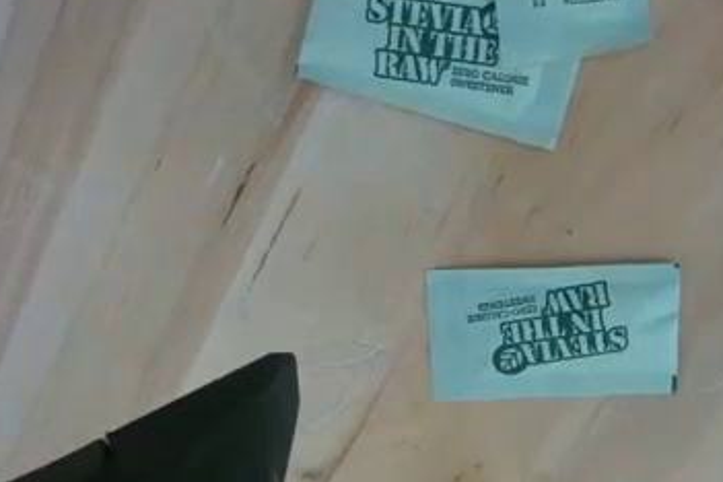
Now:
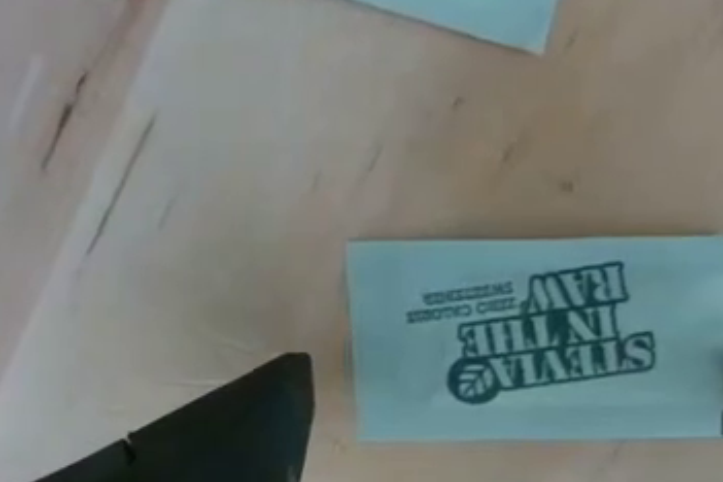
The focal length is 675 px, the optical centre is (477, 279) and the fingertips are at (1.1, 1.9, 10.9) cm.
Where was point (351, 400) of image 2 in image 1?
[428, 373]
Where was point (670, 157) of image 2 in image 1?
[636, 213]
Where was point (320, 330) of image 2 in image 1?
[408, 327]
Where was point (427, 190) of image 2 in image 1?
[480, 236]
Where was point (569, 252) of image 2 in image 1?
[572, 275]
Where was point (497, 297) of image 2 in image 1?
[525, 304]
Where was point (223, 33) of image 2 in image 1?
[346, 138]
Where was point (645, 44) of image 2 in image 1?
[620, 142]
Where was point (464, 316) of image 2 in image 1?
[504, 317]
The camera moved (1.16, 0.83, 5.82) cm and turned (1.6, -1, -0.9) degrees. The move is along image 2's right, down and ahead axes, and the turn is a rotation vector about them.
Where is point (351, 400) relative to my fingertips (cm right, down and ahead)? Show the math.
In image 1: (428, 373)
Lens distortion: small
Corrected for the turn = (428, 373) rotated by (-1.6, 1, 0.9) degrees = (438, 391)
Parallax in x = 438 - 351 = 87 px
Pixels from centre = 438 - 477 = -39 px
Depth = (focal length * move right - pixels from centre * move ahead) / parallax = (675 * 1.16 - (-39) * 5.82) / 87 = (783 - (-226.98)) / 87 = 1009.98 / 87 = 11.6 cm
Right of the camera = (x - centre x) * depth / focal length = (351 - 477) * 11.6 / 675 = -2.2 cm
Down from the camera = (y - centre y) * depth / focal length = (400 - 279) * 11.6 / 675 = 2.1 cm
Offset = (right, down, depth) - fingertips = (-2.2, 2.1, 11.6) - (1.1, 1.9, 10.9) = (-3.3, 0.2, 0.7) cm
Between the fingers? maybe
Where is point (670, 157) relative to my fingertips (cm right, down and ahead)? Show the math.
In image 1: (636, 213)
Lens distortion: small
Corrected for the turn = (636, 213) rotated by (-1.6, 1, 0.9) degrees = (649, 234)
Parallax in y = 234 - 157 = 77 px
Pixels from centre = 234 - 279 = -45 px
Depth = (focal length * move down - pixels from centre * move ahead) / parallax = (675 * 0.83 - (-45) * 5.82) / 77 = (560.25 - (-261.9)) / 77 = 822.15 / 77 = 10.7 cm
Right of the camera = (x - centre x) * depth / focal length = (670 - 477) * 10.7 / 675 = 3.1 cm
Down from the camera = (y - centre y) * depth / focal length = (157 - 279) * 10.7 / 675 = -1.9 cm
Offset = (right, down, depth) - fingertips = (3.1, -1.9, 10.7) - (1.1, 1.9, 10.9) = (2.0, -3.8, -0.2) cm
Between the fingers? no
